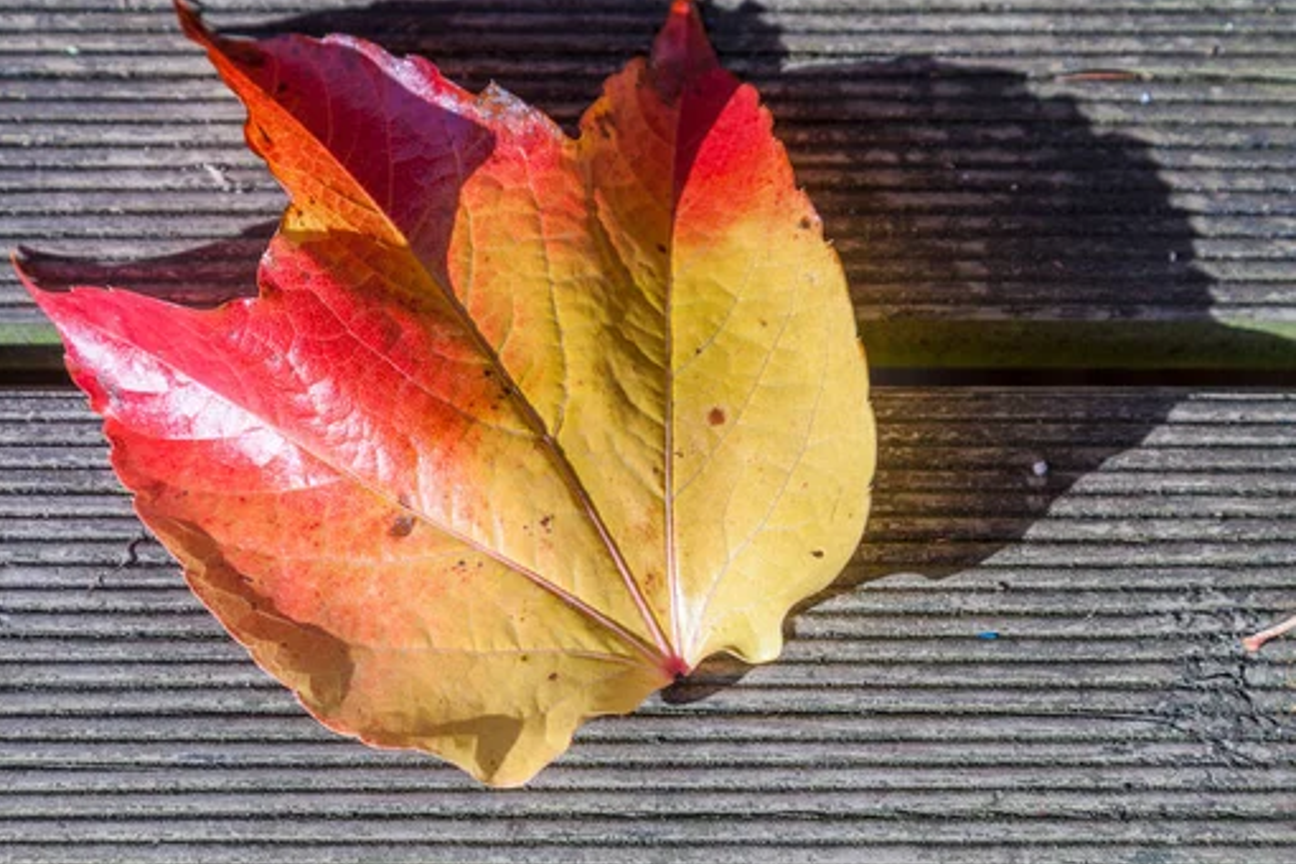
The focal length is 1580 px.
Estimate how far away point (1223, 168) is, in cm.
27.3
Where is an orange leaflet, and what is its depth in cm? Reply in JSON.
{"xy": [499, 395], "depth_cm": 23.5}
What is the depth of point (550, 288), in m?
0.23
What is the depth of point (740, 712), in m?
0.27
